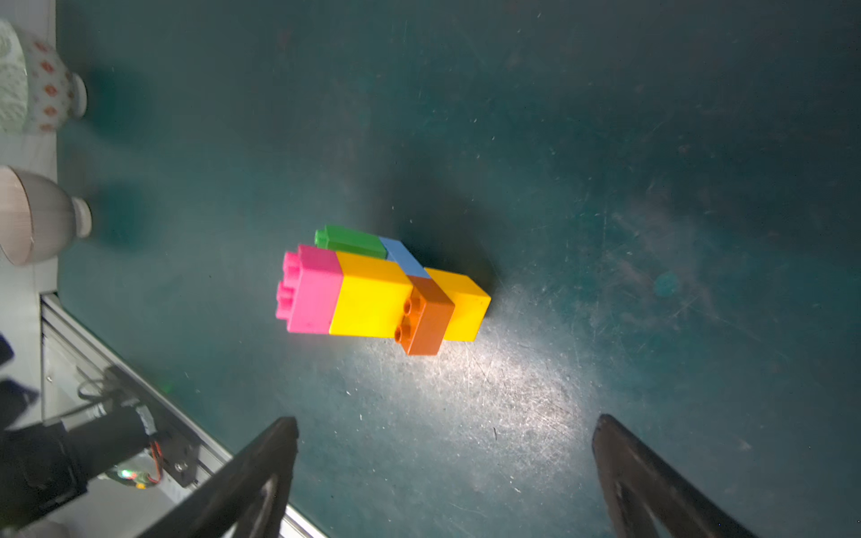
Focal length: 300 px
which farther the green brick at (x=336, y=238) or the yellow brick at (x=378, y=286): the green brick
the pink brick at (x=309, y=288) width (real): 3.0 cm
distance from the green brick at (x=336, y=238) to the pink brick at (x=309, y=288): 4.9 cm
